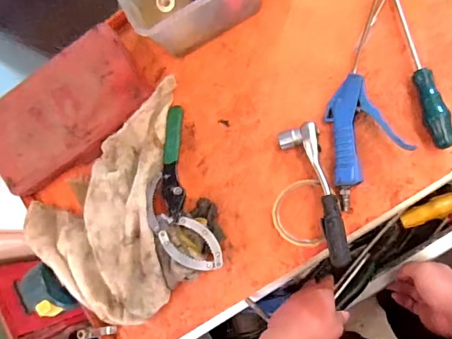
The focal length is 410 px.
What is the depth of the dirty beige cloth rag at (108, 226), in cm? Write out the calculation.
Opposite edges: (162, 79), (158, 312)
Physical size ≈ 31.2 cm
Size in the image = sqrt((162 - 158)^2 + (312 - 79)^2) = 233 px
Distance from the camera = focal length * physical size / size in the image = 410 * 31.2 / 233 = 54.9 cm
